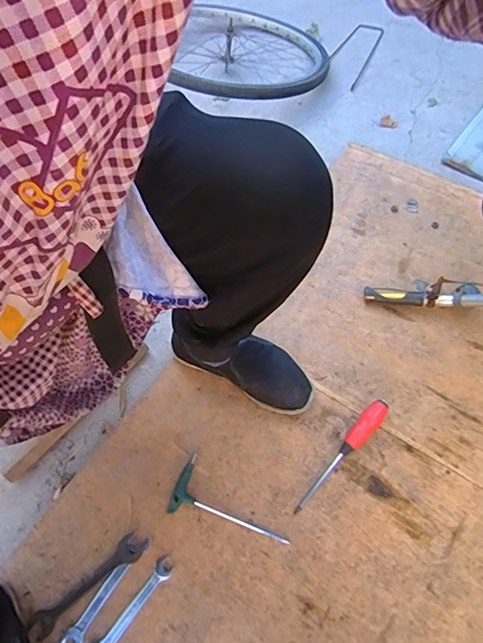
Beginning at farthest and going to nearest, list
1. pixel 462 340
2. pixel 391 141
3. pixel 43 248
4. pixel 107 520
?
pixel 391 141
pixel 462 340
pixel 107 520
pixel 43 248

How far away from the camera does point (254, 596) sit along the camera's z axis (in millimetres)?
571

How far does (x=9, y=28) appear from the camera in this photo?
11.4cm

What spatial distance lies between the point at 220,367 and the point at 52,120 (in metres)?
0.549

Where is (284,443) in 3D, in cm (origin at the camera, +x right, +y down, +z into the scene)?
(7.0, 19.8, 67.6)

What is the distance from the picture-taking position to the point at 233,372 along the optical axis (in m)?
0.665

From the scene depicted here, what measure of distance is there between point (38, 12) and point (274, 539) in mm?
642

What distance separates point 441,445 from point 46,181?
0.700 meters

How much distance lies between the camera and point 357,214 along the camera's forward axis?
914 mm

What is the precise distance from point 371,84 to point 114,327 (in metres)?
1.160

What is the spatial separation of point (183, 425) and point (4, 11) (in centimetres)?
63.2

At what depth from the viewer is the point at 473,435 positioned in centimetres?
68.0

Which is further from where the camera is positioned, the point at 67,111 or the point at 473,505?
the point at 473,505

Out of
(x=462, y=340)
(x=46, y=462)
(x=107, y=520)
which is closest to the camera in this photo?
(x=107, y=520)

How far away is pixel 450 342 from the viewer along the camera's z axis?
764 millimetres

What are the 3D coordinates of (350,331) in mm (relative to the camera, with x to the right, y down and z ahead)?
(203, 18, 777)

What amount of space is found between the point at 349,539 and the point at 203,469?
23.7 centimetres

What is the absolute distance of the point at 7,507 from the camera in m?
0.649

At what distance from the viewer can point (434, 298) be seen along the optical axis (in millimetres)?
765

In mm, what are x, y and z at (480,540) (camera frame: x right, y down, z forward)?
(345, 317, 604)

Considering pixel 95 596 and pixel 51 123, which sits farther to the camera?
pixel 95 596

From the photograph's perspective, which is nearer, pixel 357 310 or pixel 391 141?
pixel 357 310

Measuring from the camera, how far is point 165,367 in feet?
2.434
